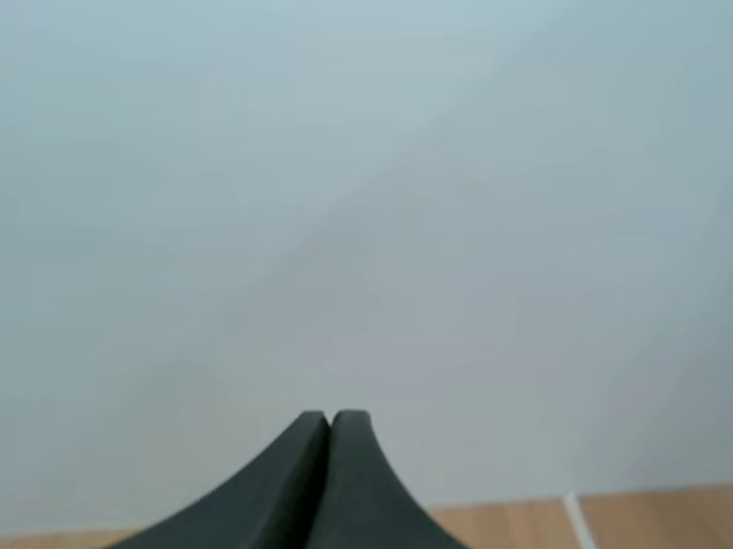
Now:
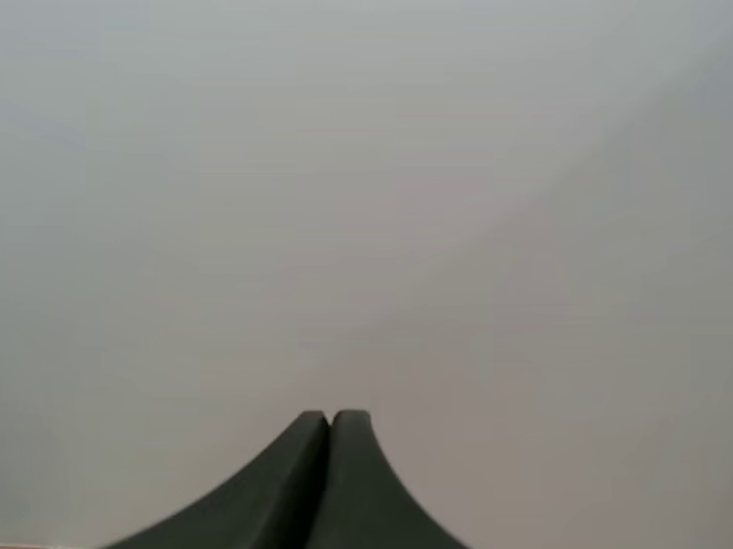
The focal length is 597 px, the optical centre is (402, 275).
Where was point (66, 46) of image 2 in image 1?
out of view
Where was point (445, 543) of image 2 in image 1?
on the gripper
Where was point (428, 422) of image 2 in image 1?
hidden
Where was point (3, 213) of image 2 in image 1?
out of view
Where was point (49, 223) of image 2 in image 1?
out of view
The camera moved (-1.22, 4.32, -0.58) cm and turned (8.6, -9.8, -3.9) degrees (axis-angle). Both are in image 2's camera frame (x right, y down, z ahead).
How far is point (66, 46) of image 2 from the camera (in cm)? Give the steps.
Same point in image 1: out of view, so can't triangulate
Estimated depth ≈ 46.1 cm
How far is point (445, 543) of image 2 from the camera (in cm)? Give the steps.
Same point in image 1: it moves with the camera, so can't triangulate
Estimated depth ≈ 6.7 cm
